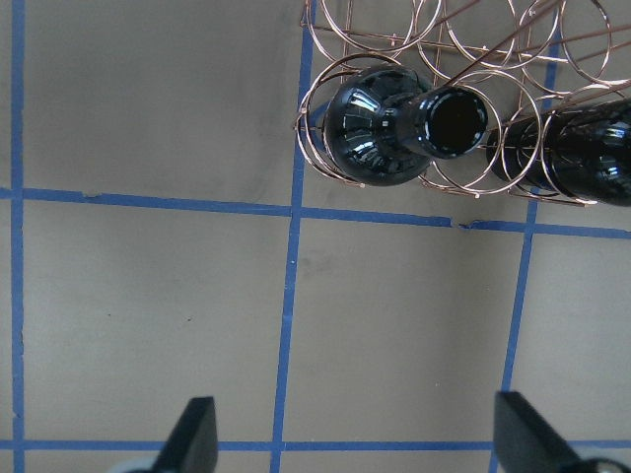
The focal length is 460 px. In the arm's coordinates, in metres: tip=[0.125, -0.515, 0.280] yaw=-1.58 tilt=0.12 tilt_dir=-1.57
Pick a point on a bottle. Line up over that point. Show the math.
Bottle: pixel (388, 123)
Where the gripper would land: (296, 271)
Error right in the picture ≈ 0.036 m
Error up in the picture ≈ 0.109 m
Picture right, in the arm's axes = (cos(yaw), sin(yaw)) = (cos(-1.58), sin(-1.58)) = (-0.009, -1.000)
Picture up, in the arm's axes = (-sin(yaw), cos(yaw)) = (1.000, -0.009)
Move = error right · picture right + error up · picture up = 0.036 · (-0.009, -1.000) + 0.109 · (1.000, -0.009) = (0.109, -0.037) m
Target = tip + move = (0.125, -0.515) + (0.109, -0.037) = (0.234, -0.552) m
Length of the move = √(0.109² + (-0.037)²) = 0.115 m
Lined up before the move (within 0.02 m)? 0.115 ≥ 0.02, so no
